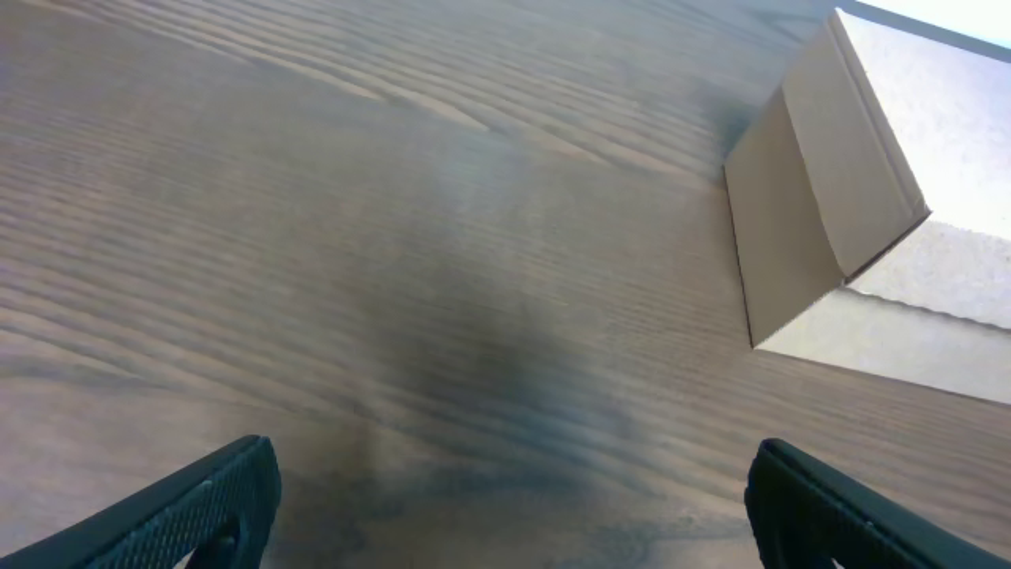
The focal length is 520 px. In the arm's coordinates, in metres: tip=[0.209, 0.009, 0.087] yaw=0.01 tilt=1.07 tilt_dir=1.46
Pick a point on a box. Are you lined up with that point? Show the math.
Box: at (820, 207)
Spot straight below the gripper: (446, 542)
Gap right in the image ≈ 0.140 m
Gap up in the image ≈ 0.122 m
Image right, in the arm's axes = (cos(yaw), sin(yaw)) = (cos(0.01), sin(0.01)) = (1.000, 0.010)
Image up, in the arm's axes = (-sin(yaw), cos(yaw)) = (-0.010, 1.000)
Move = gap right × image right + gap up × image up = 0.140 × (1.000, 0.010) + 0.122 × (-0.010, 1.000) = (0.139, 0.123) m
Goal = tip + move = (0.209, 0.009) + (0.139, 0.123) = (0.348, 0.132) m
Length of the move = √(0.139² + 0.123²) = 0.186 m
Lined up (within 0.02 m)? 0.186 ≥ 0.02, so no
